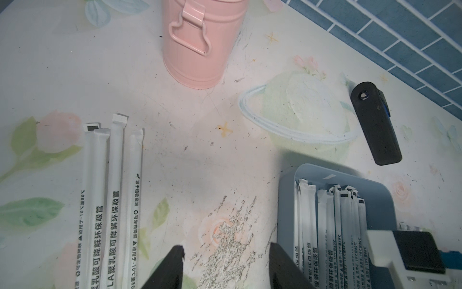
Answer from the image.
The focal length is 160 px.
[request] Tell me the sideways offset of the pink cup at (201, 23) relative to the end effector. (in cm)
[reply] left by 2.2 centimetres
[request] Should the gripper go up or down in the onboard camera view so it's aimed squarely at the pink cup at (201, 23)?
[reply] up
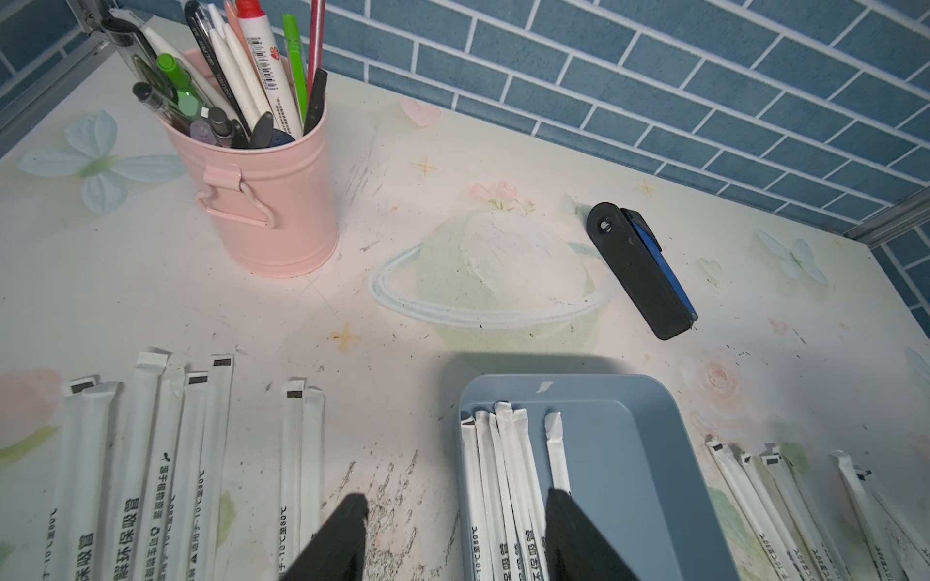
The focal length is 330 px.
[request] Tell me the sideways offset of the pink cup at (263, 190) relative to the end effector. (in cm)
[reply] left by 11.7 centimetres
[request] Should the gripper go up or down in the onboard camera view so it's aimed squarely at the pink cup at (263, 190)?
[reply] up
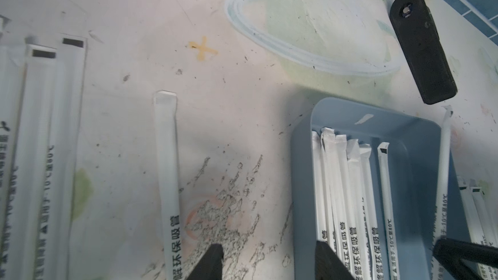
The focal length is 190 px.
[request] Tell me the sideways offset of the blue-grey storage box at (412, 134) relative to the end effector. (in cm)
[reply] right by 17.2 centimetres
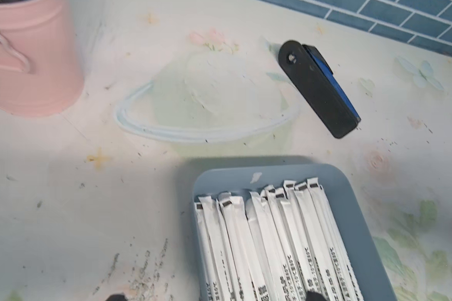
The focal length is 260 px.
[request] Tell me the sideways offset of the pink cup at (15, 40) relative to the end effector. (in cm)
[reply] left by 14.5 centimetres
